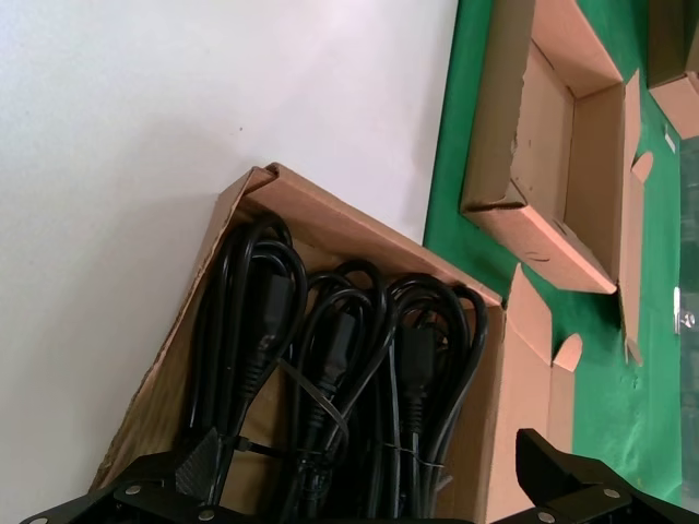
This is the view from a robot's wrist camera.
Input: Guess how far point [199, 409] is from the lens. Report lengths in centimeters. Format: JSON
Output: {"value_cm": 18.5}
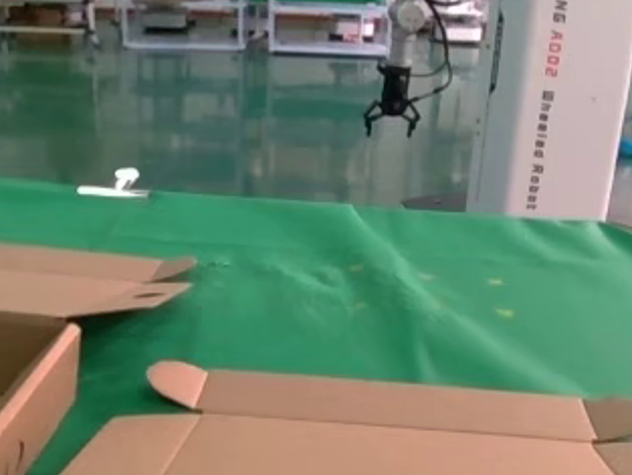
Input: Guess how far point [336, 366] is from the lens. Report lengths in centimeters. Format: JSON
Output: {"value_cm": 51.9}
